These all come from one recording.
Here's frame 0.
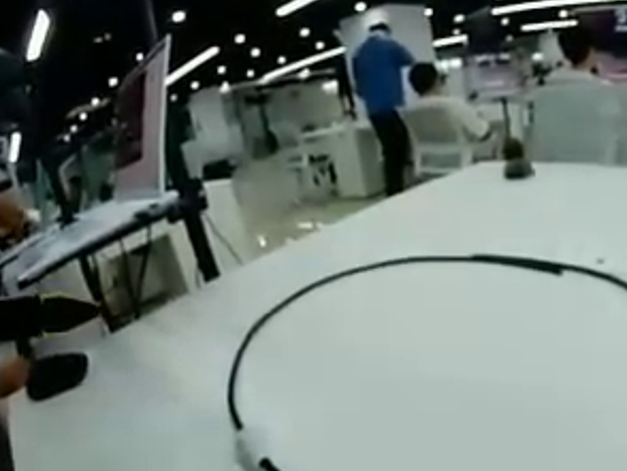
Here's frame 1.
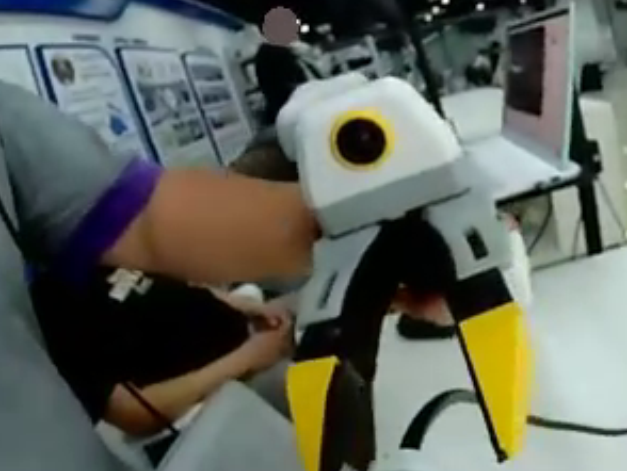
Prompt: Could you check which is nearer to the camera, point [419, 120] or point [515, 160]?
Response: point [419, 120]

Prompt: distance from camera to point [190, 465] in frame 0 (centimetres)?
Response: 30.0 centimeters

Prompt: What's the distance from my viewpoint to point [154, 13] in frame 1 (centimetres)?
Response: 280.1 centimeters

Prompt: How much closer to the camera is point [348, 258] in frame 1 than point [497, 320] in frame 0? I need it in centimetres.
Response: 18.3 centimeters

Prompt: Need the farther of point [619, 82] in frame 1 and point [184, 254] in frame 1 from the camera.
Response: point [619, 82] in frame 1

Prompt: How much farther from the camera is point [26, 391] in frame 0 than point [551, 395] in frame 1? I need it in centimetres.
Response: 6.8 centimeters

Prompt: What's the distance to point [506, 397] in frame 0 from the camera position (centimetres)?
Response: 28.5 centimeters

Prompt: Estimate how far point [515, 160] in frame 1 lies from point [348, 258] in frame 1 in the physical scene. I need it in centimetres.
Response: 59.1 centimeters

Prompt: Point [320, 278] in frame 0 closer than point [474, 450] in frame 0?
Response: no

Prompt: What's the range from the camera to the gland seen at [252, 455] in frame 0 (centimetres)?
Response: 28.0 centimeters

